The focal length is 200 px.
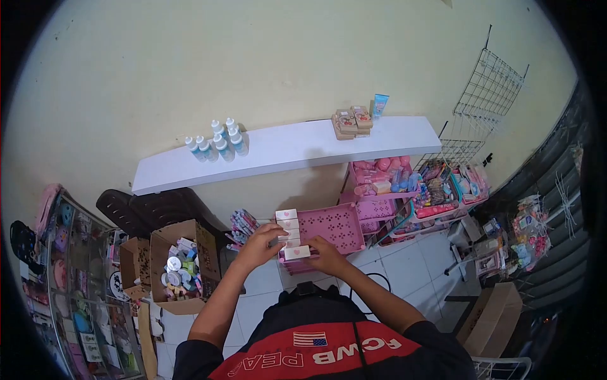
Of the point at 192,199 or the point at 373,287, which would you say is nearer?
the point at 373,287

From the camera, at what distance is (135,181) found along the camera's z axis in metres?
0.577

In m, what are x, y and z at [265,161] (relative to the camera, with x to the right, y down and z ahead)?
(-0.098, -0.072, 0.565)

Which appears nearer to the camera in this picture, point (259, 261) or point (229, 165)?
point (259, 261)

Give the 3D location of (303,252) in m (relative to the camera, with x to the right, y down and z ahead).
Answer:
(0.011, 0.176, 0.495)

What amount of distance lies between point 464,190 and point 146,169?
163.5 cm

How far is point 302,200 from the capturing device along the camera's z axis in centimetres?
110.4

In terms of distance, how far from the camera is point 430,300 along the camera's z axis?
3.710ft

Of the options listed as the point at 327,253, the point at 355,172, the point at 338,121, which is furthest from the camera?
the point at 355,172

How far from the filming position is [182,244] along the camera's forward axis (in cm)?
91.9

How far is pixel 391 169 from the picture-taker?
733 mm

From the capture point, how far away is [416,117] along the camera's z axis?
0.636m

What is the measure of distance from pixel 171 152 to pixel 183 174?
4.98 inches

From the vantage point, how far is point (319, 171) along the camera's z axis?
2.926 feet

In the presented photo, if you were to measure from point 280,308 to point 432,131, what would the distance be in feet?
2.635

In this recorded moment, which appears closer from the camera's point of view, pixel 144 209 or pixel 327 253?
pixel 327 253

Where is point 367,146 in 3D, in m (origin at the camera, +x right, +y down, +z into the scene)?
(0.209, -0.118, 0.559)

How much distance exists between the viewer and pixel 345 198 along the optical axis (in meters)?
1.025

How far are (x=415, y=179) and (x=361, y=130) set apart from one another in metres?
0.349

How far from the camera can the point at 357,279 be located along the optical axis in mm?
433

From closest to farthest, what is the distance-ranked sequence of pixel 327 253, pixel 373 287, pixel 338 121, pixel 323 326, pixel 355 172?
pixel 323 326 < pixel 373 287 < pixel 327 253 < pixel 338 121 < pixel 355 172

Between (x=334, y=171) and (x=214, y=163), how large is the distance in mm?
537

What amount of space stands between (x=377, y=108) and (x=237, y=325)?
1.523 metres
